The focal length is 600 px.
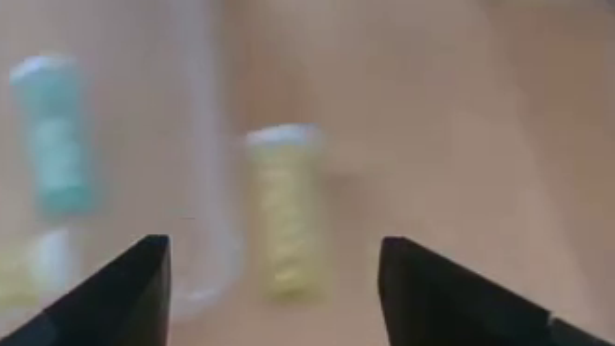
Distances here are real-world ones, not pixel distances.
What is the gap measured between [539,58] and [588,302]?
114 mm

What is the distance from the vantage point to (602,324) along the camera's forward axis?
9.73 inches

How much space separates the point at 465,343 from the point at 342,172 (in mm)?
179

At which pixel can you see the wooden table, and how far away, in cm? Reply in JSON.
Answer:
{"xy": [515, 149], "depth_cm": 27.5}

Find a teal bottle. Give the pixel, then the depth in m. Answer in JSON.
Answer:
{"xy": [52, 134], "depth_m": 0.247}

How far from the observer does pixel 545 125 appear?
0.283m

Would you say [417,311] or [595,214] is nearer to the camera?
[417,311]

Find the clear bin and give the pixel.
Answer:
[183, 19]

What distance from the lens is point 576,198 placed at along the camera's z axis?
0.883ft

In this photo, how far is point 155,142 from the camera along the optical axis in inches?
9.92

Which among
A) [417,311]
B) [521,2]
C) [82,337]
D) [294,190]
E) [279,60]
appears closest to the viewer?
[82,337]

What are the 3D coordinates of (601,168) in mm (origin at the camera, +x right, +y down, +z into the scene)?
(123, -2, 277)

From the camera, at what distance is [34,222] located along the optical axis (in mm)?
229

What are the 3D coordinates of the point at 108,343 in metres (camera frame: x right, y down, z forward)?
(-0.023, 0.020, 0.067)

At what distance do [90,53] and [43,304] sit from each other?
0.382 ft

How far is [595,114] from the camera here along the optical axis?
28.9 cm

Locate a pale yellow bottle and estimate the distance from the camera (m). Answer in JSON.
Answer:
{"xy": [287, 211], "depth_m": 0.248}

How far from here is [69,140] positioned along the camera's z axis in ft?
0.808

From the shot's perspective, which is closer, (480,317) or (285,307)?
(480,317)

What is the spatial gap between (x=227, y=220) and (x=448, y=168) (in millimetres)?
97

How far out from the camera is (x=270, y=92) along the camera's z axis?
27.1cm
